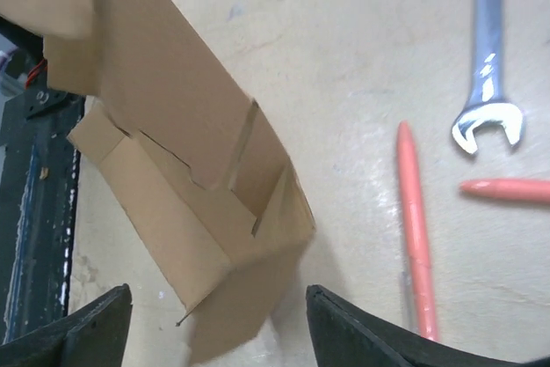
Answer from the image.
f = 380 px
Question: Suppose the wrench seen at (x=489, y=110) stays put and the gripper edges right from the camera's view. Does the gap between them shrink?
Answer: yes

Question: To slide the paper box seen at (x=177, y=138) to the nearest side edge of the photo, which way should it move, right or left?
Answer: left

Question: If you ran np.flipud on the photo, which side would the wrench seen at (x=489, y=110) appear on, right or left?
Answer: right

